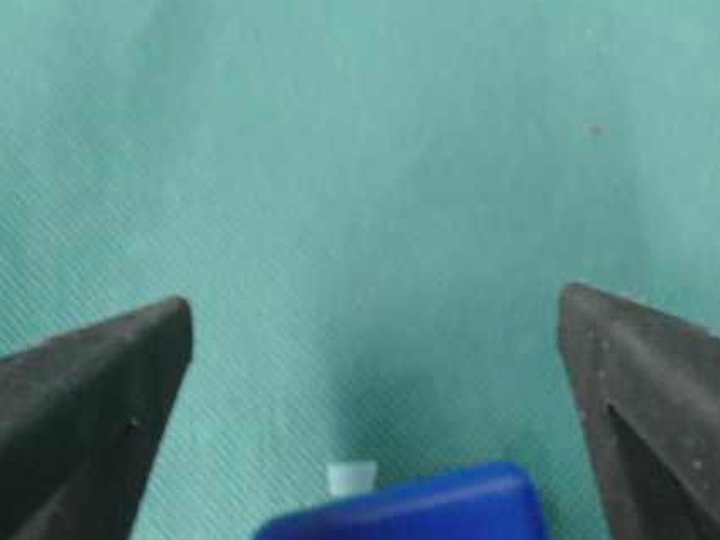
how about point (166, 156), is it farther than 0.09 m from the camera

yes

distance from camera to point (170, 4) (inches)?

8.3 in

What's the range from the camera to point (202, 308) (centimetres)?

19.7 cm

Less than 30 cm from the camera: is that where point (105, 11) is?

yes

